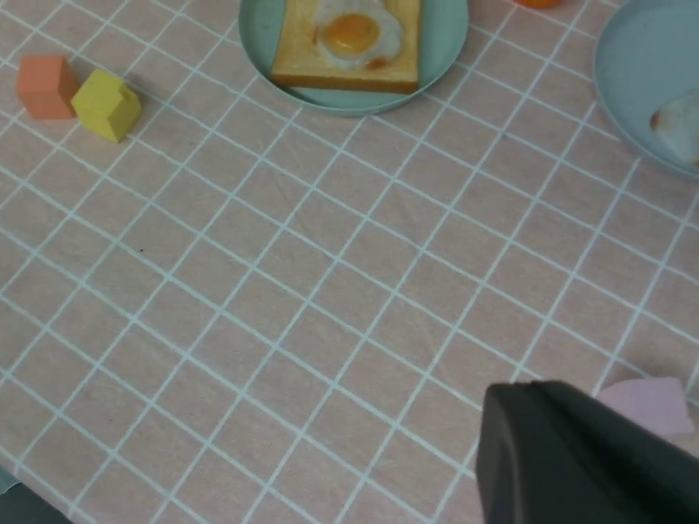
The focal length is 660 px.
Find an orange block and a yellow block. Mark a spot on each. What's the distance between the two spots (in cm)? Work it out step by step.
Orange block: at (49, 84), depth: about 51.5 cm
Yellow block: at (107, 104), depth: about 50.6 cm
Offset across the image: about 5.0 cm
Depth offset = 51.5 - 50.6 = 0.9 cm
Straight-line distance = sqrt(offset across the image^2 + depth offset^2) = sqrt(5.0^2 + 0.9^2) = 5.1 cm
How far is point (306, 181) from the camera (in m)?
0.509
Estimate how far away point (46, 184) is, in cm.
52.3
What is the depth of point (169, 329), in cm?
47.2
